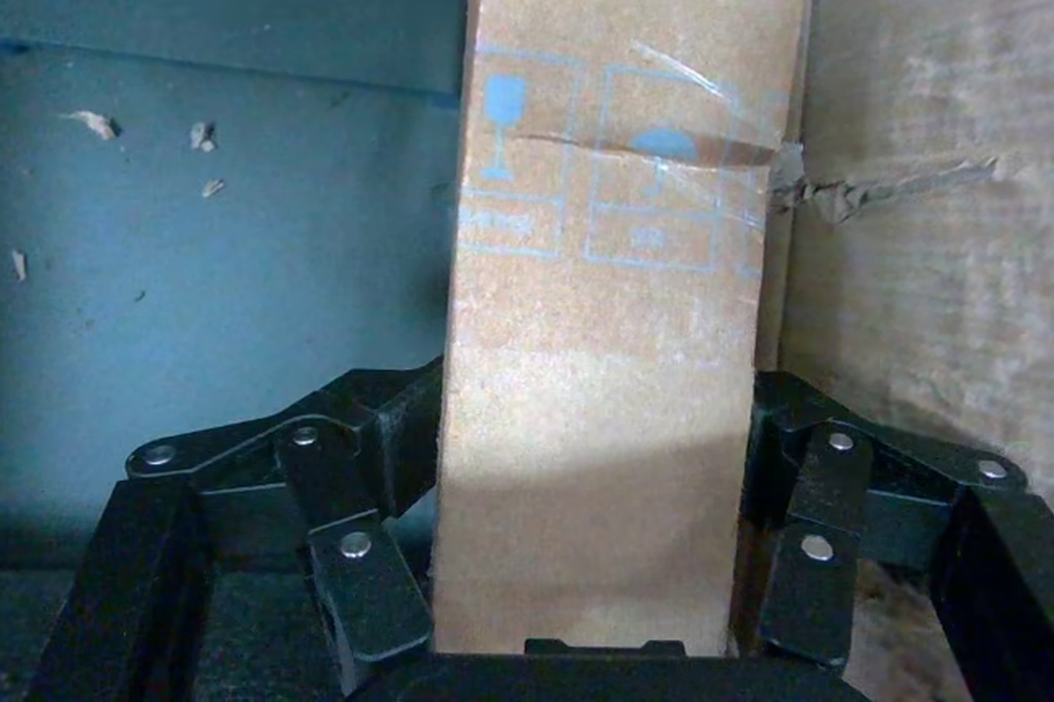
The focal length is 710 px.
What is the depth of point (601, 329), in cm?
11.7
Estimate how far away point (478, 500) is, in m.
0.115
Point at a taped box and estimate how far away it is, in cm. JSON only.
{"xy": [636, 17], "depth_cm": 11.5}
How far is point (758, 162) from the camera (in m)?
0.118
